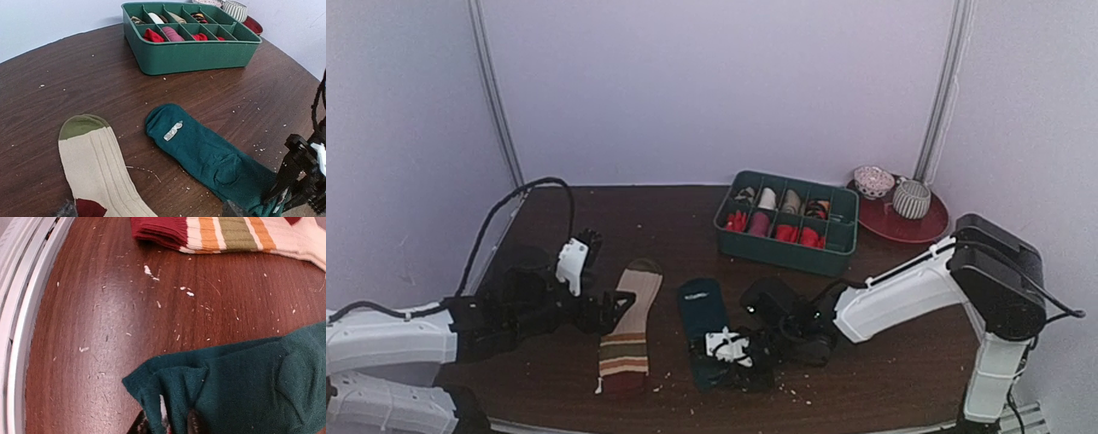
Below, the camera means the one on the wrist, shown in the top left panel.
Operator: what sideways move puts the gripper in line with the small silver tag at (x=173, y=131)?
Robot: 3.4 cm to the right to line up with the small silver tag at (x=173, y=131).
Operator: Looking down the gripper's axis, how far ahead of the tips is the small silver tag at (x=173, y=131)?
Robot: The small silver tag at (x=173, y=131): 19.0 cm.
